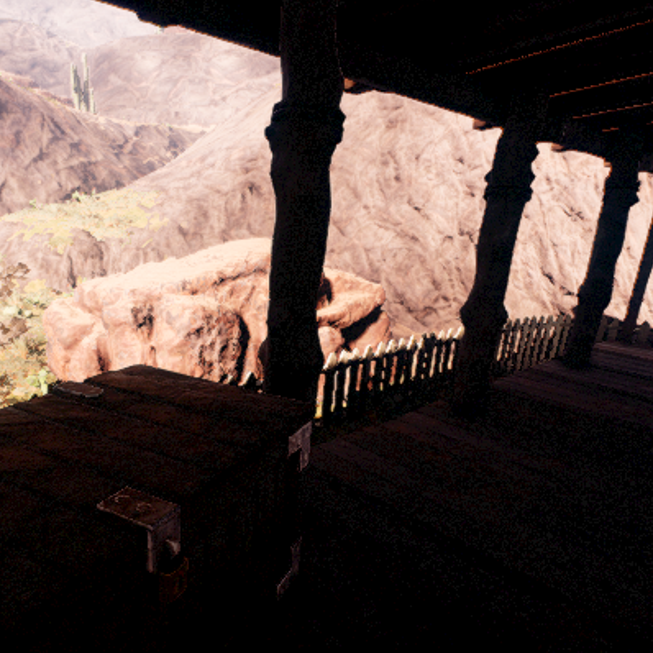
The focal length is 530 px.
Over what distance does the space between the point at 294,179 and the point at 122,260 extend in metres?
12.9

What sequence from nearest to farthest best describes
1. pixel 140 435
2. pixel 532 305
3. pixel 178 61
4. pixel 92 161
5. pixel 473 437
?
pixel 140 435, pixel 473 437, pixel 532 305, pixel 92 161, pixel 178 61

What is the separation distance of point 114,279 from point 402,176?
968cm

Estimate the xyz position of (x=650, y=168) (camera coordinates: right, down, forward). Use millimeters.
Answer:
(4258, -2053, 7901)

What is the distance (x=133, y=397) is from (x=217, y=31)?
1767 millimetres

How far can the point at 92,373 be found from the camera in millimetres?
6323

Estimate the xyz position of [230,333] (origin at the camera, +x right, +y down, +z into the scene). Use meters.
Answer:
(-1.26, 0.12, 6.64)

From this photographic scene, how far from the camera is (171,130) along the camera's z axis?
146 feet

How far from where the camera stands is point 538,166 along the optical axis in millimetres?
14077

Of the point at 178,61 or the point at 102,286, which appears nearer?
the point at 102,286

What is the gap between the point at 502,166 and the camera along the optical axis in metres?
4.41

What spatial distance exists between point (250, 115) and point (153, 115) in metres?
37.9

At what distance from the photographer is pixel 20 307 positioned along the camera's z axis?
11.6 meters

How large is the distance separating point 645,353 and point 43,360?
9.03 meters

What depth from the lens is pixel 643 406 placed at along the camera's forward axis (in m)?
5.48

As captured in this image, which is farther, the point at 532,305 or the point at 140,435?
the point at 532,305

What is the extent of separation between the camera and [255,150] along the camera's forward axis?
1737cm

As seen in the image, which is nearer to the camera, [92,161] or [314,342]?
[314,342]

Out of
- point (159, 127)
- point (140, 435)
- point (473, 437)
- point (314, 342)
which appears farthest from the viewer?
point (159, 127)

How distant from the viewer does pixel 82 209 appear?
650 inches

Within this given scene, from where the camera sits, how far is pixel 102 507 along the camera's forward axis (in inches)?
49.8

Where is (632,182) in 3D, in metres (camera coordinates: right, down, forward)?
(3.28, -1.52, 6.42)

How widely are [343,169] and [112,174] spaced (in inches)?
862
